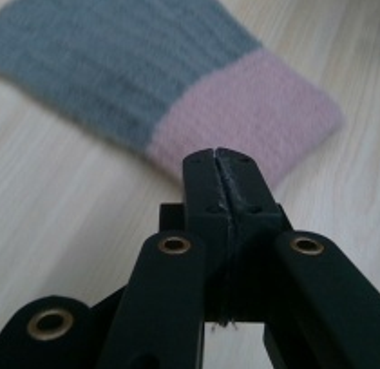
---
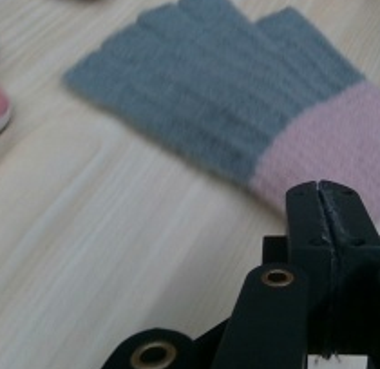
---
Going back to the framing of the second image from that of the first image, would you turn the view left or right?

Left.

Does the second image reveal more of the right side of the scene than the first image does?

No.

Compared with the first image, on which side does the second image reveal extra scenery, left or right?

Left.

